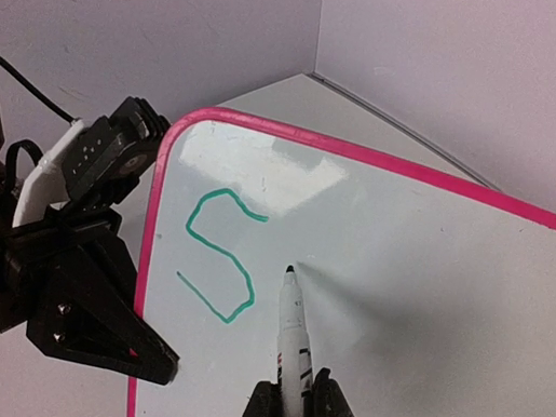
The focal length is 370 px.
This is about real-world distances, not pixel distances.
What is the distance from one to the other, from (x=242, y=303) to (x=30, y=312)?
11.5 centimetres

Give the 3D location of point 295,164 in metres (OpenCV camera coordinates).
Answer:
(0.006, -0.016, 0.133)

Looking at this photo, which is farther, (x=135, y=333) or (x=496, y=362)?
(x=135, y=333)

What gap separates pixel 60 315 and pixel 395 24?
2.049ft

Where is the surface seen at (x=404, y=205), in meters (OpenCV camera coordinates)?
(0.044, -0.001, 0.125)

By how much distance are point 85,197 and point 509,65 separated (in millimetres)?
539

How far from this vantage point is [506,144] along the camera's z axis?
495 millimetres

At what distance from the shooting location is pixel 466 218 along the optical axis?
0.119 metres

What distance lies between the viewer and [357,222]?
13.1cm

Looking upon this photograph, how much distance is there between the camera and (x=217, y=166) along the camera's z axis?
14.2 cm

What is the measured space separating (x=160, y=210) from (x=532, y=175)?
551 millimetres

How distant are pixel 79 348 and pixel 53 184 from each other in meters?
0.085

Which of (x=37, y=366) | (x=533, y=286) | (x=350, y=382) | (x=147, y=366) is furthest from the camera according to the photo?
(x=37, y=366)

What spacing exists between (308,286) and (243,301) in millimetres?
29

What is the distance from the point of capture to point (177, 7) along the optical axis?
1.620 feet

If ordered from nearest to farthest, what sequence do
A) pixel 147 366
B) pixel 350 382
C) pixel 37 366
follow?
pixel 350 382 → pixel 147 366 → pixel 37 366

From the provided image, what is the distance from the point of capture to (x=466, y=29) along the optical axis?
0.460 metres

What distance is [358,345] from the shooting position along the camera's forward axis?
5.46 inches

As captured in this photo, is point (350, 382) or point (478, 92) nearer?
point (350, 382)

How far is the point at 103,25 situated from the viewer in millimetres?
438

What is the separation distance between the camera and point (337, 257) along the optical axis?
135 mm

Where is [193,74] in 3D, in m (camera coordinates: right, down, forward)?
(-0.144, -0.227, 0.594)
